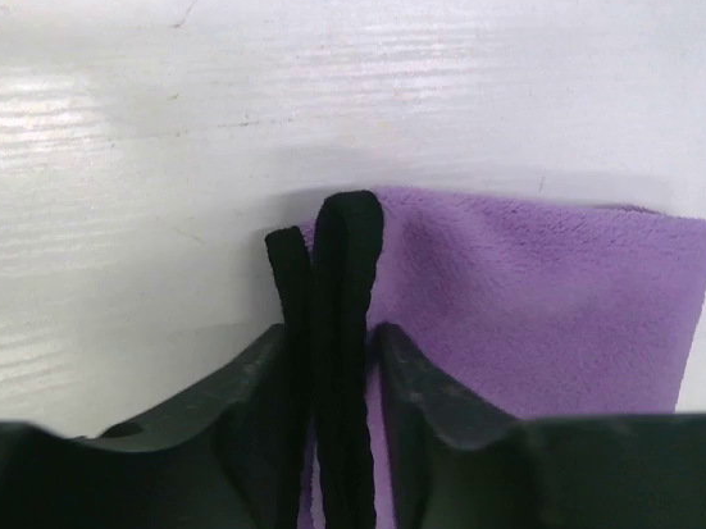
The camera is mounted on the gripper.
the point at column 200, row 260 distance from viewpoint (centimetres) = 13.7
sensor-to-point at column 37, row 145 distance (centimetres) = 11.8
depth gap the point at column 552, row 332 vs the point at column 82, row 260 (centimetres) = 2.9
depth to the point at column 672, row 188 (centimetres) = 18.4
